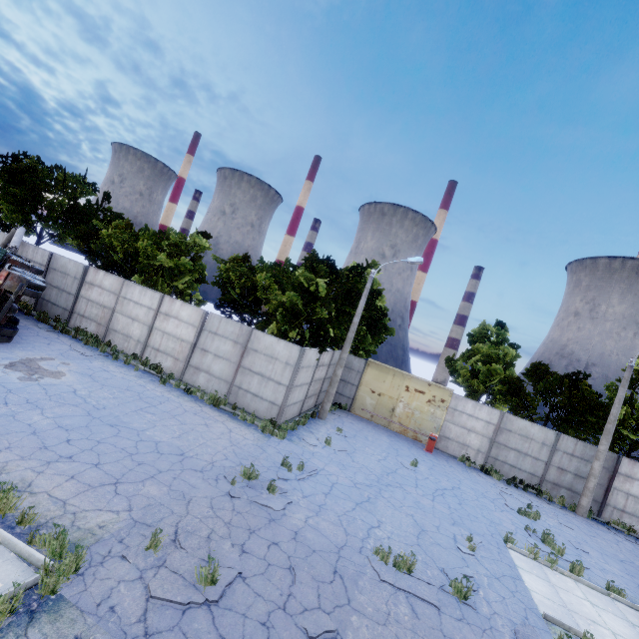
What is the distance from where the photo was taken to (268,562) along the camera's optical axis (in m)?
6.59

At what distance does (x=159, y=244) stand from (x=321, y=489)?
17.9 meters

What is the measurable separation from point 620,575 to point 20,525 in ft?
60.2

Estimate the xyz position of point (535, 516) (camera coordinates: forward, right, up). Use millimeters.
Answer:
(14188, 9599, -8756)

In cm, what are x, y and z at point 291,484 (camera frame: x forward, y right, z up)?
(993, -88, -514)

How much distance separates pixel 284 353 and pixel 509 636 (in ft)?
36.1

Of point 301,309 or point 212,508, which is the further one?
point 301,309

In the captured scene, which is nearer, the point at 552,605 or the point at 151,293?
the point at 552,605

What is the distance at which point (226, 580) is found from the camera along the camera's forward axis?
18.9 feet

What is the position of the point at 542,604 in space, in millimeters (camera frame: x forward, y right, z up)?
(8430, 5888, -7521)

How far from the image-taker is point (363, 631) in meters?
5.80

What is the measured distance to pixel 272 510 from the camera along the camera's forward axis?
27.3 feet

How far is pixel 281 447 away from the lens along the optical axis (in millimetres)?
12359

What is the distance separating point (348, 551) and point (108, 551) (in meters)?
5.19

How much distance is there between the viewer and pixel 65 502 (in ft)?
20.6

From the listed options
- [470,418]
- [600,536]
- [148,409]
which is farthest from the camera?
[470,418]

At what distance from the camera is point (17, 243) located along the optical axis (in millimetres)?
18875

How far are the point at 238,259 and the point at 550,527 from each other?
822 inches

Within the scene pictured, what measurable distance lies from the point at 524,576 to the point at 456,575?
291cm

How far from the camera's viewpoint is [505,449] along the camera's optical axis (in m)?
19.2

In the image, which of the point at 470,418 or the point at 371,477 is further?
the point at 470,418

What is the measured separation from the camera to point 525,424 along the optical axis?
62.4 ft

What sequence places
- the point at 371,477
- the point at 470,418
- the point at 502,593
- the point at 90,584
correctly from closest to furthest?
the point at 90,584, the point at 502,593, the point at 371,477, the point at 470,418
